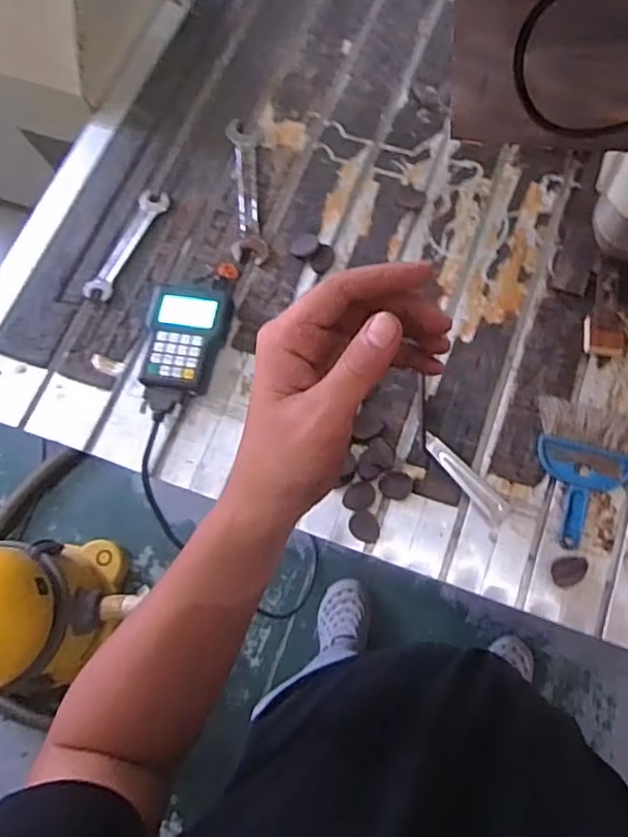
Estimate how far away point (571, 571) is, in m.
0.765
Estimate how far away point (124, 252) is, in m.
0.905
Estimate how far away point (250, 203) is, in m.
0.936
